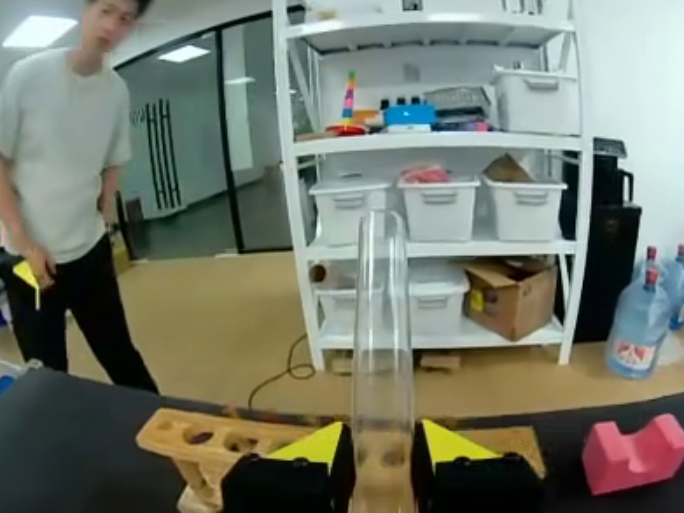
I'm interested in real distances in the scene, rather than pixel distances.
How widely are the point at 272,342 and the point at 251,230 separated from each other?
180.4cm

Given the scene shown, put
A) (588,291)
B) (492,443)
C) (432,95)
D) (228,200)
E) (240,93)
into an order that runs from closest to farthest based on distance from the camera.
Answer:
1. (492,443)
2. (432,95)
3. (588,291)
4. (240,93)
5. (228,200)

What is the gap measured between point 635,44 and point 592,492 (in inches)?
85.01

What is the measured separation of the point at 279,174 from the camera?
329.1 cm

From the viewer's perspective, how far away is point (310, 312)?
1.580m

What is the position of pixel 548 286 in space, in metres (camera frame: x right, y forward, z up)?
(0.869, 1.390, -0.114)

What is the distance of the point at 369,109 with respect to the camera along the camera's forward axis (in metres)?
1.719

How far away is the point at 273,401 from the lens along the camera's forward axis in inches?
59.15

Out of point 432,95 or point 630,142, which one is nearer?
point 432,95

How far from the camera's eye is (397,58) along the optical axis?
63.15 inches

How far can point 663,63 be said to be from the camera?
3.993 ft

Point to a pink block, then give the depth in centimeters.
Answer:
[632,454], 17.7 centimeters

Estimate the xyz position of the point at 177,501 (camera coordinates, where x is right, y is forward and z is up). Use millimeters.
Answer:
(-140, 226, -188)

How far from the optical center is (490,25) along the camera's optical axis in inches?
44.49

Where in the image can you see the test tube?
(380, 338)

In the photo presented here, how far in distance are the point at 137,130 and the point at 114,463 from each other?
13.367ft

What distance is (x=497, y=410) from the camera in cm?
122.3

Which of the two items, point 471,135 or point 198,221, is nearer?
point 471,135

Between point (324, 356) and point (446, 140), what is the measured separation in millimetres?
1099
